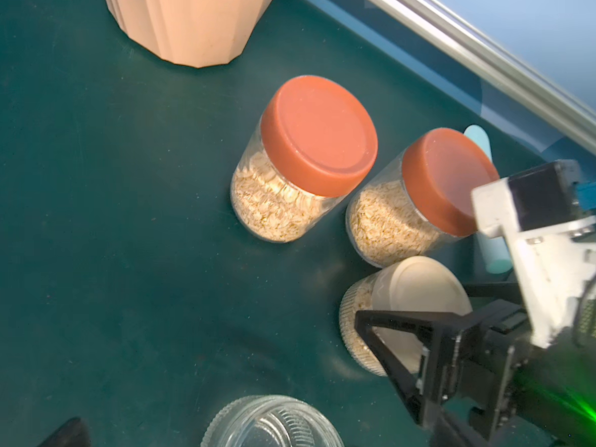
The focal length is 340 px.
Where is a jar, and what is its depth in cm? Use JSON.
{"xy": [312, 149], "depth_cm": 20.8}
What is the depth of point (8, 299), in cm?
22.1
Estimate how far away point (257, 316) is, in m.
0.274
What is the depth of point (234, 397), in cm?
24.6
